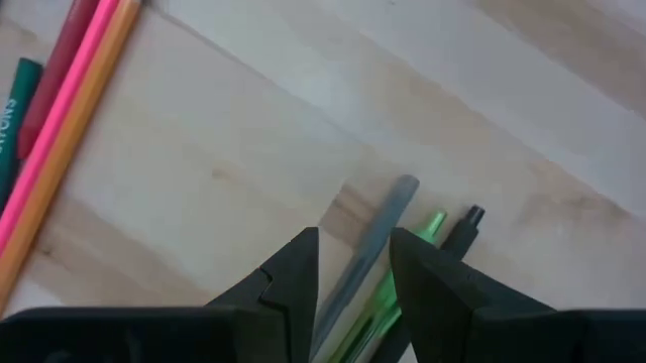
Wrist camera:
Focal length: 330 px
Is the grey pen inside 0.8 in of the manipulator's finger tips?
no
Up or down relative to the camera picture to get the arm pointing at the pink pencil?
up
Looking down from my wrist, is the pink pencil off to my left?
yes
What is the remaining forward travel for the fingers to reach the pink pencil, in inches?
1.7 in
